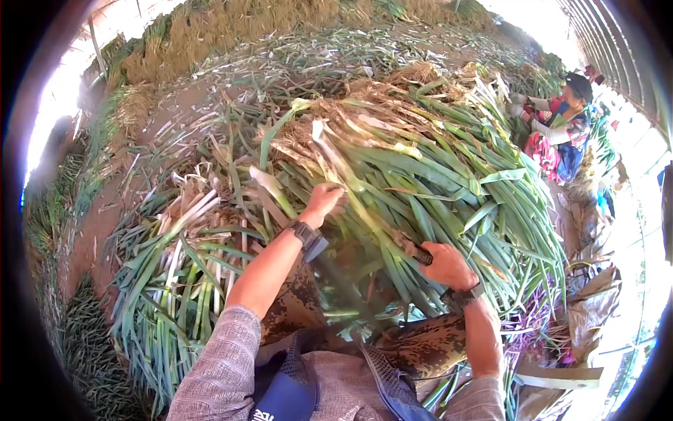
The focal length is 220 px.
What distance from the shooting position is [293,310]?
0.479 metres

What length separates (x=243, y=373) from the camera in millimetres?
181

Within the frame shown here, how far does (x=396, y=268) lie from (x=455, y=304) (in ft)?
0.626

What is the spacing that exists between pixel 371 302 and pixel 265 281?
33.8 centimetres

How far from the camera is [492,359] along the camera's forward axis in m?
0.275

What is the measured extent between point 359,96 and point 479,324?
2.563ft

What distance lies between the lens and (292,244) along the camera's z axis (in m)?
0.411

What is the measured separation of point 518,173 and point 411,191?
0.343 meters

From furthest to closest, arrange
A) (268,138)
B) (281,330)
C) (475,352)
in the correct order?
(268,138) → (281,330) → (475,352)

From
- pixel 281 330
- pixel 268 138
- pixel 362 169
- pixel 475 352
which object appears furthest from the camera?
pixel 268 138

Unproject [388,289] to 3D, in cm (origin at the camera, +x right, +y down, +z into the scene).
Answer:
(10.4, 21.6, 58.3)

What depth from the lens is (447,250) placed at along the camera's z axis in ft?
1.384

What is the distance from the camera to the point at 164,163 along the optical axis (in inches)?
39.40

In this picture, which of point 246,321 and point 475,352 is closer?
point 246,321

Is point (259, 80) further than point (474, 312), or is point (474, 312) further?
point (259, 80)

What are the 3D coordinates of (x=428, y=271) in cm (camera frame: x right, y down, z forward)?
(16.4, 12.3, 43.0)

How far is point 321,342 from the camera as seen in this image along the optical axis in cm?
43.5

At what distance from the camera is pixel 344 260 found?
2.045 feet

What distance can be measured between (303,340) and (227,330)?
0.206 metres

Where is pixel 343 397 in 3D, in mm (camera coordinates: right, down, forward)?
(-11, 243, 207)

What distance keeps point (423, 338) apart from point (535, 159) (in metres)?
1.240

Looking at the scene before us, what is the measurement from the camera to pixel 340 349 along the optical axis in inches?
15.44

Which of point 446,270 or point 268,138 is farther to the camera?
point 268,138
